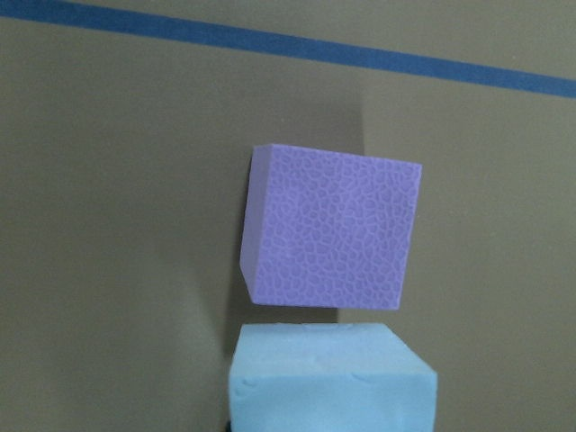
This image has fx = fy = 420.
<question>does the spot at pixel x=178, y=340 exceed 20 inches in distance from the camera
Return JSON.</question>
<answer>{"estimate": false}</answer>
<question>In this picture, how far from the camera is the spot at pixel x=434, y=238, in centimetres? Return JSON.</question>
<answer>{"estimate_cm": 23.6}</answer>
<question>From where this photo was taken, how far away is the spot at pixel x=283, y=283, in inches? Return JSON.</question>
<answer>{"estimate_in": 6.2}</answer>
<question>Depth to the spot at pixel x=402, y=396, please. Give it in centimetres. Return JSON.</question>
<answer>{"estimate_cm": 12.2}</answer>
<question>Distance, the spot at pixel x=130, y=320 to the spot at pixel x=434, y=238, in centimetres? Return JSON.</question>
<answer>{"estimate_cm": 17.0}</answer>
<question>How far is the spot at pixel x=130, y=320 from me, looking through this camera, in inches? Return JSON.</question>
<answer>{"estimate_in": 8.2}</answer>
